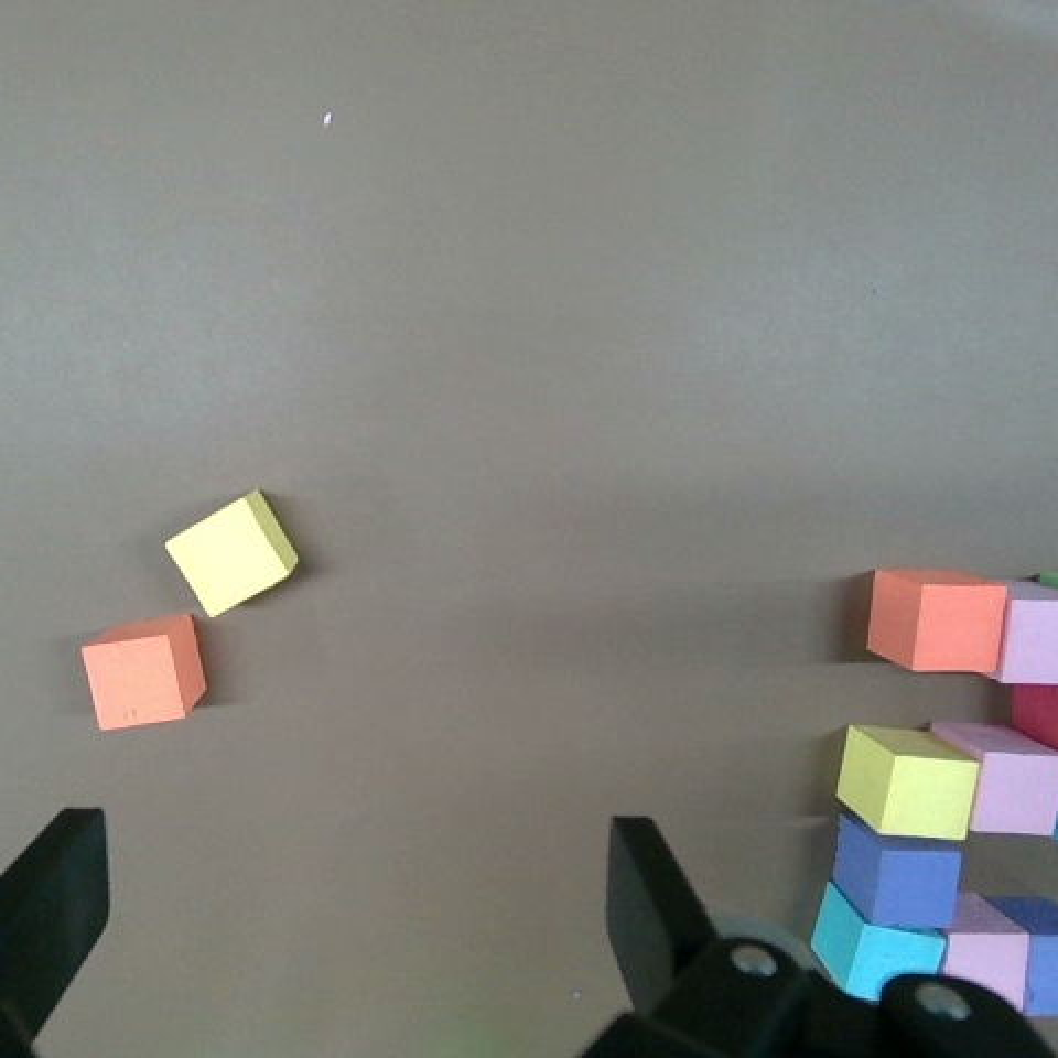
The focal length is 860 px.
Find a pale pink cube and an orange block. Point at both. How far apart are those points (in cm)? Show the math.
Pale pink cube: pixel (1019, 772), depth ≈ 59.3 cm
Orange block: pixel (144, 666), depth ≈ 57.2 cm
Difference in the image plane ≈ 61.0 cm
Depth difference = 59.3 - 57.2 = 2.1 cm
Total distance = √(difference in the image plane² + depth difference²) = √(61.0² + 2.1²) = 61.0 cm
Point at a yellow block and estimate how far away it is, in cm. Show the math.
Pixel: (236, 552)
Opposite edges: (187, 581), (281, 527)
Size in pixels = √((281 - 187)² + (581 - 527)²) = 108 px
Physical size ≈ 7.1 cm
Distance = focal length × physical size / size in pixels = 860 × 7.1 / 108 = 56.5 cm
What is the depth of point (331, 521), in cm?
62.0
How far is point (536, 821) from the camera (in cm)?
65.8
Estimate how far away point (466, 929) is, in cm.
67.1
